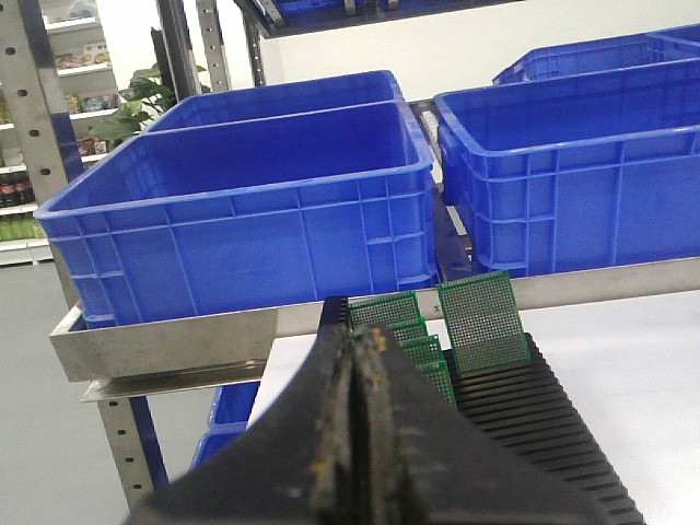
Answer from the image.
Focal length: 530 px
Q1. At which pixel can you see a rack, and how far away, in centimetres? (Use "skip" if it's out of view.)
A1. <547, 416>, 37.0cm

Q2. What depth does the camera see pixel <217, 348> at (centimetres)? Leave out the unit.
A2. 62.2

